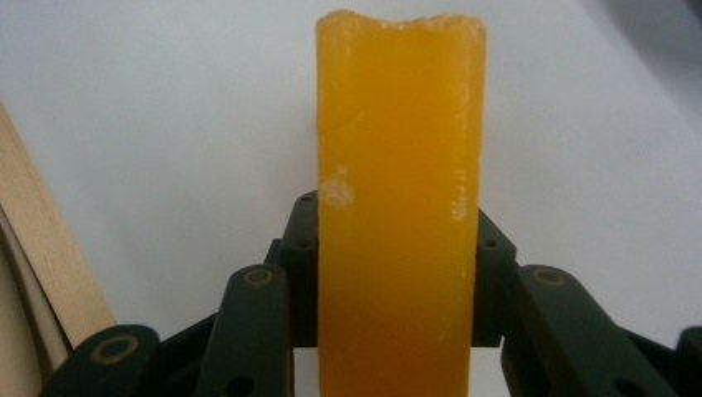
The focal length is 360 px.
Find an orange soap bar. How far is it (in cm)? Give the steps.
Position in the image: (401, 70)
Edges: (320, 204), (476, 204)
Size in pixels = 476 - 320 = 156 px
Real size ≈ 3.0 cm
Depth = focal length × real size / size in pixels = 360 × 3.0 / 156 = 6.9 cm
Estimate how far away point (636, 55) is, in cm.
16.1
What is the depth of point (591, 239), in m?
0.15
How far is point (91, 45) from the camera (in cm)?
15.3
